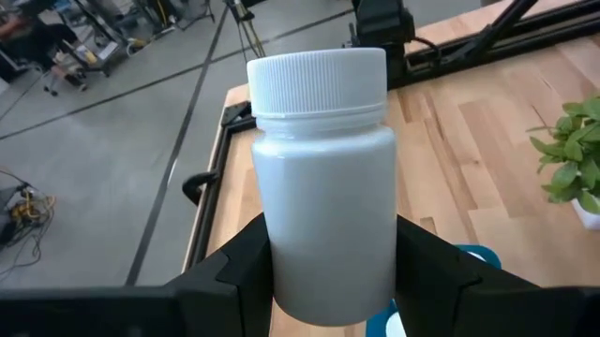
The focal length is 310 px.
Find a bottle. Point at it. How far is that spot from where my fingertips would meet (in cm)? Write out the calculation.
Where the fingertips would meet: pixel (330, 226), depth ≈ 11.0 cm
Bottle: pixel (323, 149), depth ≈ 6.7 cm
Ahead = object depth - fingertip depth = 6.7 - 11.0 = -4.3 cm
Right of the fingertips ≈ -0.5 cm
Down from the fingertips ≈ -2.4 cm
Straight-line distance = √(ahead² + right² + down²) = √((-4.3)² + (-0.5)² + (-2.4)²) = 4.9 cm
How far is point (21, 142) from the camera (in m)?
3.720
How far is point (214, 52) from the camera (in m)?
3.318
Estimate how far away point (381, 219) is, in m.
0.076
